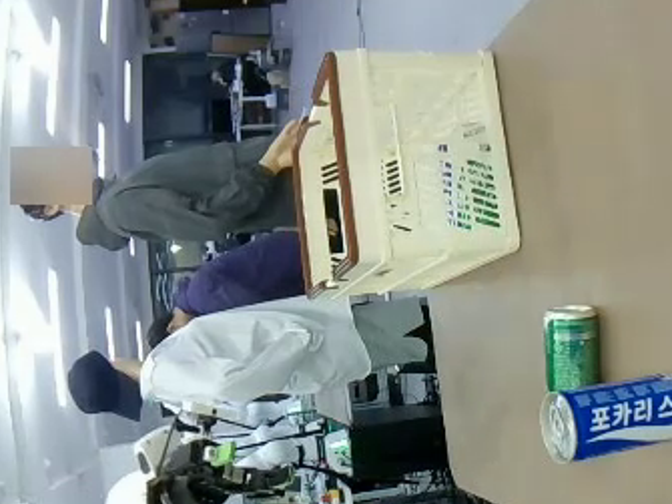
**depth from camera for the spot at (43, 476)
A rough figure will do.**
Somewhere near 402 cm.

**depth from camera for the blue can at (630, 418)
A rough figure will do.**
Somewhere near 47 cm.

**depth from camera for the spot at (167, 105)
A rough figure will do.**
Somewhere near 588 cm.

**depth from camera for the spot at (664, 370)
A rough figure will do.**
Somewhere near 55 cm.

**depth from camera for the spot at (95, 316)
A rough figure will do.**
Somewhere near 552 cm.

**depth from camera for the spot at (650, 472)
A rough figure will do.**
Somewhere near 57 cm.

